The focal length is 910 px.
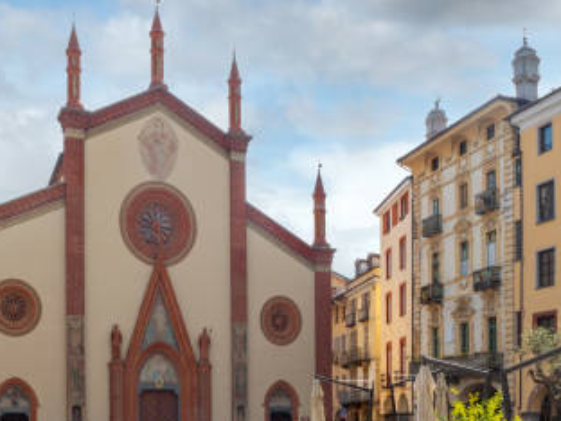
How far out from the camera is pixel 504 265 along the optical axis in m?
36.9

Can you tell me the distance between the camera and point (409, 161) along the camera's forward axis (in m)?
45.8

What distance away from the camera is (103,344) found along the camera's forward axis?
3741 centimetres

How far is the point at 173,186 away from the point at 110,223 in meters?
3.46

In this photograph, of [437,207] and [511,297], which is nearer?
[511,297]

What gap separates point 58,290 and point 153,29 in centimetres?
1284

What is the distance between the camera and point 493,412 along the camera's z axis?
52.8 feet

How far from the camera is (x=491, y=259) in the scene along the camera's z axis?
1501 inches

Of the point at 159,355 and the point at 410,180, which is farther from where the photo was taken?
the point at 410,180

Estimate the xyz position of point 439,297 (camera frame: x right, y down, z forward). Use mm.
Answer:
(7216, 3972, 41740)

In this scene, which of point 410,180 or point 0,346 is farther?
point 410,180

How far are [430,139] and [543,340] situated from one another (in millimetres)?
16485

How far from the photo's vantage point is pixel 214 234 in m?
40.8

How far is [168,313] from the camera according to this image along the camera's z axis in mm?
38989

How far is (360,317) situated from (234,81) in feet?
67.4

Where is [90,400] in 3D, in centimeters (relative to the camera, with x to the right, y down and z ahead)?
(-773, 773, 3666)

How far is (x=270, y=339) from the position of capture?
40.9m

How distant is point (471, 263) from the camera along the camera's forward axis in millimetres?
39535

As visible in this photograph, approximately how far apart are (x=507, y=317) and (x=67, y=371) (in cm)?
1777

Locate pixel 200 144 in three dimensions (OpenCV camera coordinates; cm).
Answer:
(-365, -298, 4132)

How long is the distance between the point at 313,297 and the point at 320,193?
4871 millimetres
